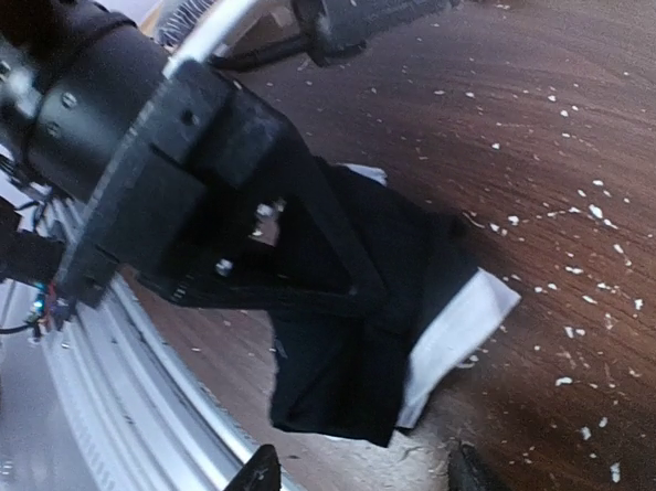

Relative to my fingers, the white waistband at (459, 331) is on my right.
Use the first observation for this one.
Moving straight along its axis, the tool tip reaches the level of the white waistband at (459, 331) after 5.1 cm.
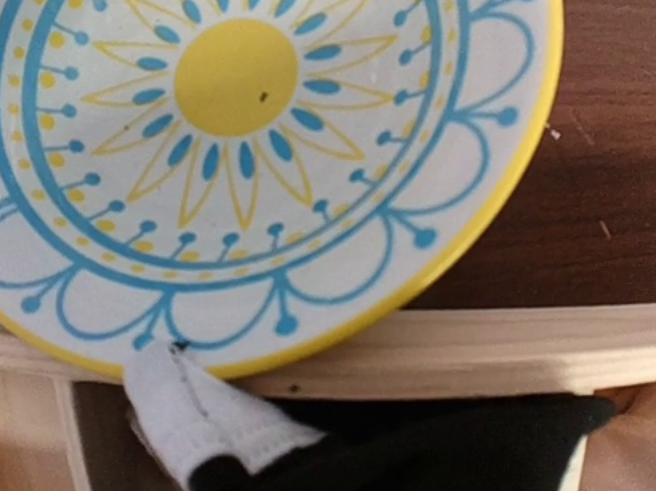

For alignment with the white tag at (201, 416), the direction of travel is left.
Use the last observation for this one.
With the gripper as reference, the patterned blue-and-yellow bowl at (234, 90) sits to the left.
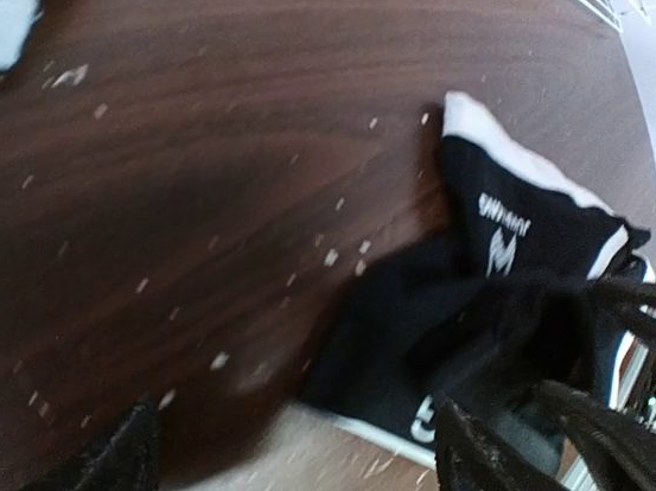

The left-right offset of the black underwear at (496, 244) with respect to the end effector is 8.2 cm to the right.
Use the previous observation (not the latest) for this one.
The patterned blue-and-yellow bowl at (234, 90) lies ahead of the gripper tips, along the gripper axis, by 4.5 cm.
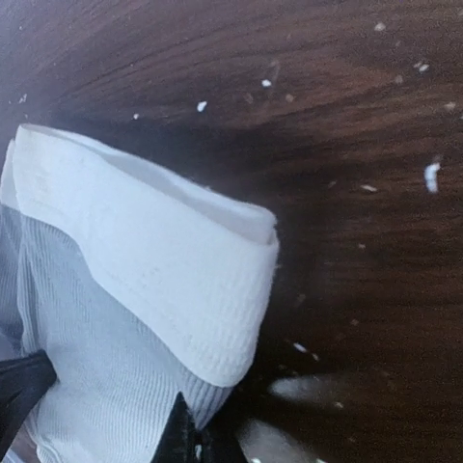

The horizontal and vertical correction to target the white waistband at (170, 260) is 0.8 cm to the left and 4.0 cm up.
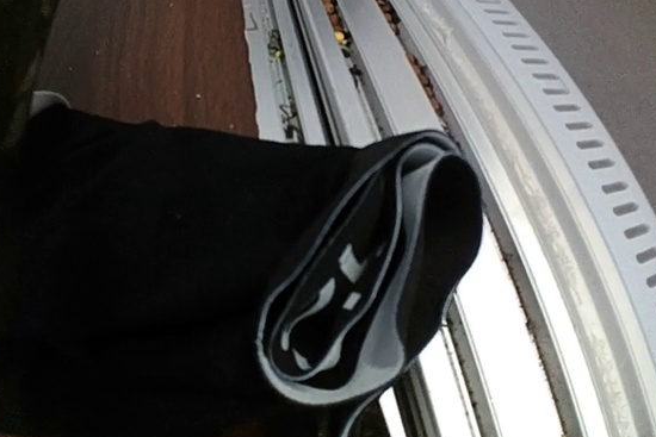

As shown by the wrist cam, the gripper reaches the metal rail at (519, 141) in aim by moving up.
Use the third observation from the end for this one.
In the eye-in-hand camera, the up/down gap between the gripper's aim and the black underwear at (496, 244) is 1.3 cm up.
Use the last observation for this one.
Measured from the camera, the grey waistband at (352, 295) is 9.4 cm away.
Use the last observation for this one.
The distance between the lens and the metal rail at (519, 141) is 15.7 cm.
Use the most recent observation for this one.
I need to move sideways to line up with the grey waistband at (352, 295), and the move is 0.2 cm to the right.
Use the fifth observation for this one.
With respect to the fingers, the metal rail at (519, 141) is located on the right.
